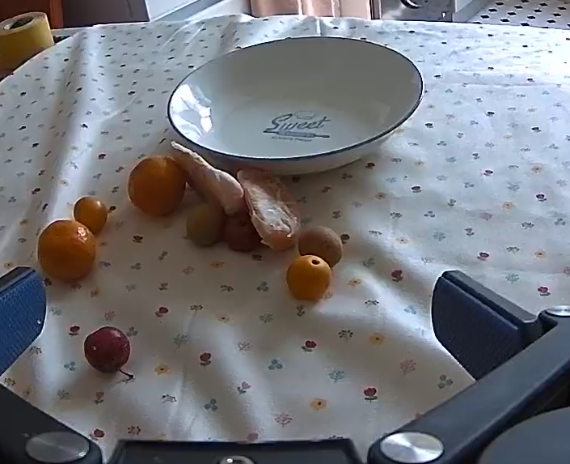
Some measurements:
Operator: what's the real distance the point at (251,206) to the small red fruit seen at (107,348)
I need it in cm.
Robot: about 12.5 cm
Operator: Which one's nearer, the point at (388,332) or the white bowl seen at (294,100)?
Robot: the point at (388,332)
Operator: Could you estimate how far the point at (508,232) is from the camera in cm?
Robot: about 37.6 cm
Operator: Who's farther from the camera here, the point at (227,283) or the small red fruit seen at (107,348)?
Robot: the point at (227,283)
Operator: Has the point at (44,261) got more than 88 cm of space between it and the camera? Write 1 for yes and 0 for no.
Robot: 0
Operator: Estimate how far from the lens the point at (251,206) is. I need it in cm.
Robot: about 37.5 cm
